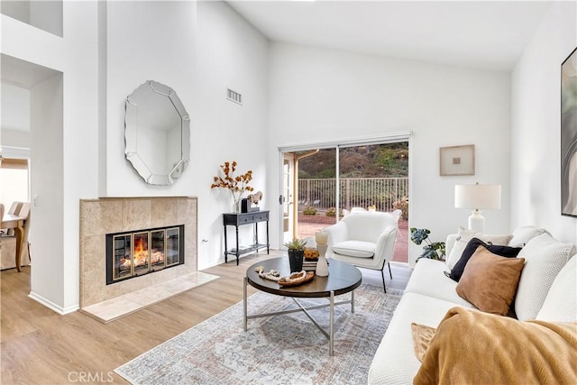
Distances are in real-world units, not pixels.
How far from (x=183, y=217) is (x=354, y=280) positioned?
2469 millimetres

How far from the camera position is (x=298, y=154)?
5215mm

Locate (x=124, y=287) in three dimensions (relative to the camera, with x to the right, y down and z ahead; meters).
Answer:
(-1.76, 1.02, 2.98)

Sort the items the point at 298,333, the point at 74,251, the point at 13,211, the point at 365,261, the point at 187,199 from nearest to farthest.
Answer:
1. the point at 298,333
2. the point at 74,251
3. the point at 365,261
4. the point at 187,199
5. the point at 13,211

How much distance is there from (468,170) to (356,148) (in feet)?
5.23

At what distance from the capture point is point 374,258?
3.11 metres

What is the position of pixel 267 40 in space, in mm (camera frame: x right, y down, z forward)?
(-402, -2890, 5250)

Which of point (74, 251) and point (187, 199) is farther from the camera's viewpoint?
point (187, 199)

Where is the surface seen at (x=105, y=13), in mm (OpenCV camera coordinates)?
(-1784, -1744, 2691)

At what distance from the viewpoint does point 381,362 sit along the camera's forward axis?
1154 millimetres

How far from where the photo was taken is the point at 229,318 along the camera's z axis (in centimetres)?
241

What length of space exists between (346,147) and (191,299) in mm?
3208

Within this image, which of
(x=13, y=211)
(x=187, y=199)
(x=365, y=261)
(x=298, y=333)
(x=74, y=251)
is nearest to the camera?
(x=298, y=333)

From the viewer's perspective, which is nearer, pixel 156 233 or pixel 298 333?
pixel 298 333

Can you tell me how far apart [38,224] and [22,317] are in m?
0.89

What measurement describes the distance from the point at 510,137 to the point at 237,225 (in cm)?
375

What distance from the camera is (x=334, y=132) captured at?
459 cm

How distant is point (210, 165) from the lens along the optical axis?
13.7ft

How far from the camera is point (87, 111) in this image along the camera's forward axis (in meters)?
2.66

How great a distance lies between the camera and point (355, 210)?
14.7ft

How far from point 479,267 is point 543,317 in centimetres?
63

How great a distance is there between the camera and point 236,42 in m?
4.59

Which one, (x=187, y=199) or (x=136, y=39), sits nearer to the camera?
(x=136, y=39)
